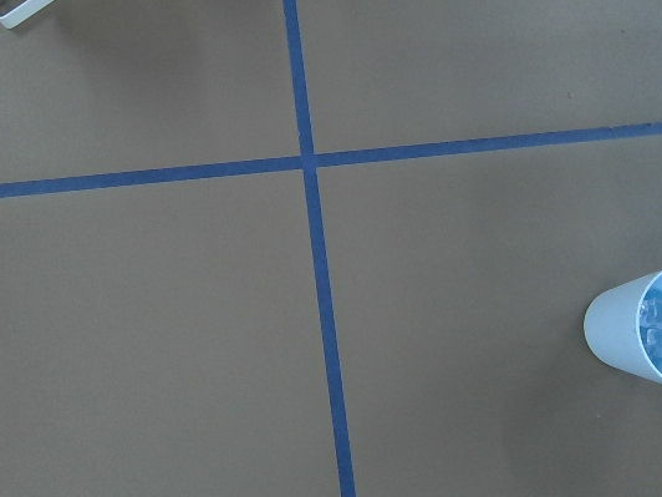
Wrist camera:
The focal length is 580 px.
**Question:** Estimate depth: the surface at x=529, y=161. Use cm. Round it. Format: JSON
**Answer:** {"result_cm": 44}

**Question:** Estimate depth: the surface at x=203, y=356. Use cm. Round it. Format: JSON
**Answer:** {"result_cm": 40}

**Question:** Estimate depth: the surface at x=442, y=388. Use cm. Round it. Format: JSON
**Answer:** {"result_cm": 41}

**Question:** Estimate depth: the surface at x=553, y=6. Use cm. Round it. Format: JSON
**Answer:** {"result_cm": 45}

